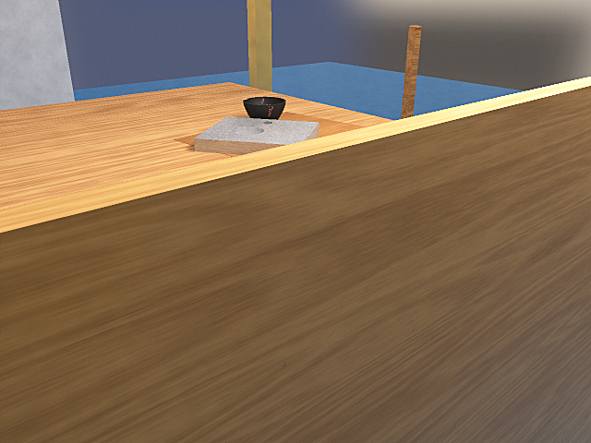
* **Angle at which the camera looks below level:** 24°
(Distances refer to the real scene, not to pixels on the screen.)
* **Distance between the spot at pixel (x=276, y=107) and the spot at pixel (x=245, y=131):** 10.5 cm
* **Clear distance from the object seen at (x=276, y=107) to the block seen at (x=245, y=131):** 1.7 cm
